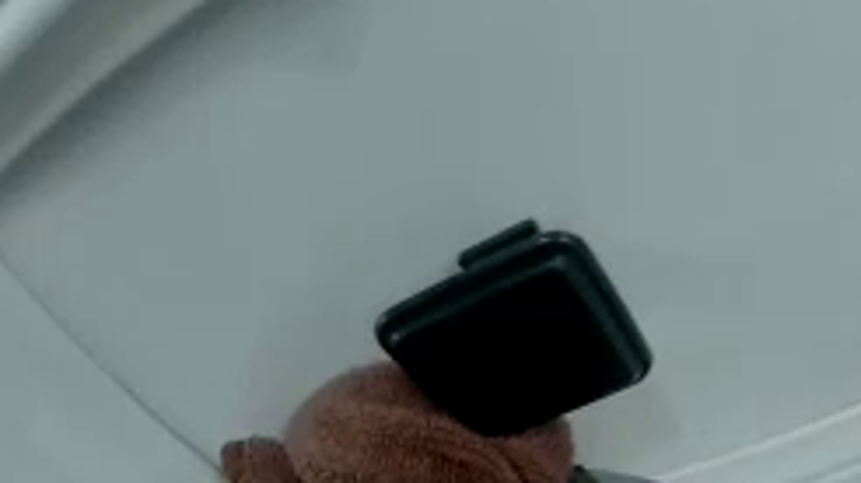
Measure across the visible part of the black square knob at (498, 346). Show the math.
Physical size ≈ 3.0 cm
Edges: (420, 390), (610, 284)
Apparent size = √((610 - 420)² + (390 - 284)²) = 218 px
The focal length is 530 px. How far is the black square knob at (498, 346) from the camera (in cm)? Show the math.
Depth = focal length · physical size / apparent size = 530 · 3.0 / 218 = 7.3 cm
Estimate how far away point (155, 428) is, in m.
0.101
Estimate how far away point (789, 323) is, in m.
0.088
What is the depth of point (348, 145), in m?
0.070
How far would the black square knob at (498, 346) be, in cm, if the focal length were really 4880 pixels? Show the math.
Depth = focal length · physical size / apparent size = 4880 · 3.0 / 218 = 67.2 cm
